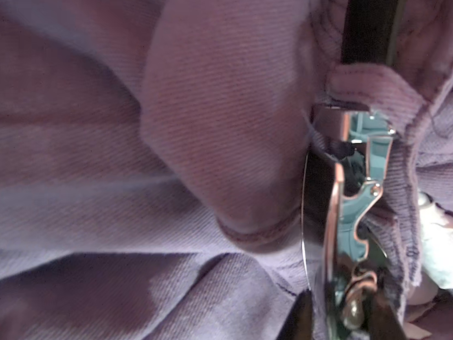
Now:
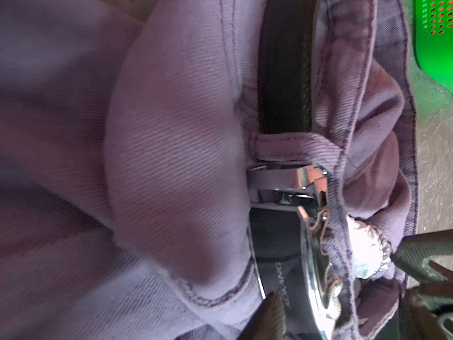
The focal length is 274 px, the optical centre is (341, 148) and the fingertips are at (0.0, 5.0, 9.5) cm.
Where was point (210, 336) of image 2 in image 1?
[252, 266]
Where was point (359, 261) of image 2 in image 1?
[438, 266]
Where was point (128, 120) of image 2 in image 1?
[175, 9]
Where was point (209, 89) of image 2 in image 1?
out of view
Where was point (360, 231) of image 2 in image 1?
[445, 231]
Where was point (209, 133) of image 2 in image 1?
[262, 45]
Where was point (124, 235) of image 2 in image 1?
[145, 134]
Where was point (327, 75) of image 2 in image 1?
out of view
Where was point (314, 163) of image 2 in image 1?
[373, 112]
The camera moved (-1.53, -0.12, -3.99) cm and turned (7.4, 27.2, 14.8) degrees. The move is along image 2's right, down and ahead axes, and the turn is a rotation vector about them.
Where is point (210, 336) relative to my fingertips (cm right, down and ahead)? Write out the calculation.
Match in image 1: (252, 266)
Lens distortion: small
With the camera's turn undone = (252, 266) rotated by (-7.4, -27.2, -14.8) degrees = (109, 407)
Disparity in x = 109 − 210 = -101 px
Pixels from centre = 109 − 341 = -232 px
Depth = (focal length × move right − pixels from centre × move ahead) / disparity = (274 × (-1.53) − (-232) × (-3.99)) / (-101) = (-419.22 − 925.68) / (-101) = -1344.9 / (-101) = 13.3 cm
Right of the camera ≈ -6.4 cm
Down from the camera ≈ 8.6 cm
From the fingertips = (right, down, depth) − fingertips = (-6.4, 8.6, 13.3) − (0.0, 5.0, 9.5) = (-6.4, 3.6, 3.8) cm
Between the fingers? no
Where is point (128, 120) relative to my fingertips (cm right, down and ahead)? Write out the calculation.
Match in image 1: (175, 9)
Lens distortion: small
With the camera's turn undone = (175, 9) rotated by (-7.4, -27.2, -14.8) degrees = (-134, 73)
Disparity in x = -134 − 128 = -262 px
Pixels from centre = -134 − 341 = -475 px
Depth = (focal length × move right − pixels from centre × move ahead) / disparity = (274 × (-1.53) − (-475) × (-3.99)) / (-262) = (-419.22 − 1895.25) / (-262) = -2314.47 / (-262) = 8.8 cm
Right of the camera = (x − centre x) × depth / focal length = (128 − 341) × 8.8 / 274 = -6.8 cm
Down from the camera = (y − centre y) × depth / focal length = (120 − 148) × 8.8 / 274 = -0.9 cm
From the fingertips = (right, down, depth) − fingertips = (-6.8, -0.9, 8.8) − (0.0, 5.0, 9.5) = (-6.8, -5.9, -0.7) cm
Between the fingers? no
